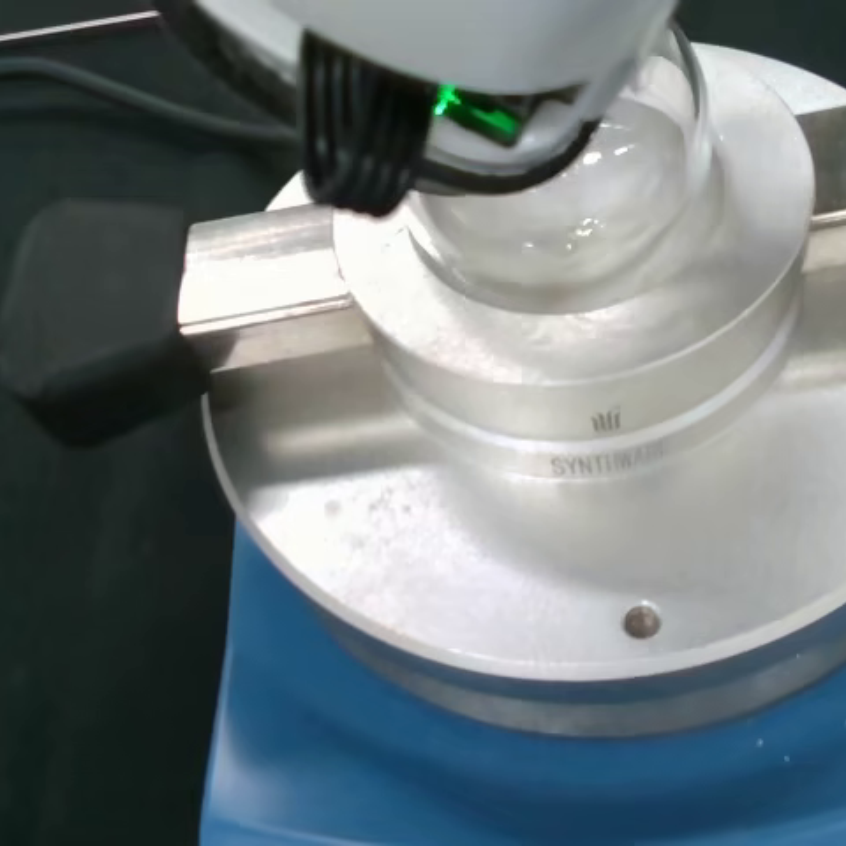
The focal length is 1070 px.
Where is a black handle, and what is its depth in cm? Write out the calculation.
Position in the image: (92, 353)
Edges: (76, 199), (109, 438)
Apparent size = √((109 - 76)² + (438 - 199)²) = 241 px
True size ≈ 4.3 cm
Depth = focal length × true size / apparent size = 1070 × 4.3 / 241 = 19.1 cm
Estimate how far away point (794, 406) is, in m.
0.180
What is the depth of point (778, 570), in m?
0.166
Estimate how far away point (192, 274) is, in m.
0.183
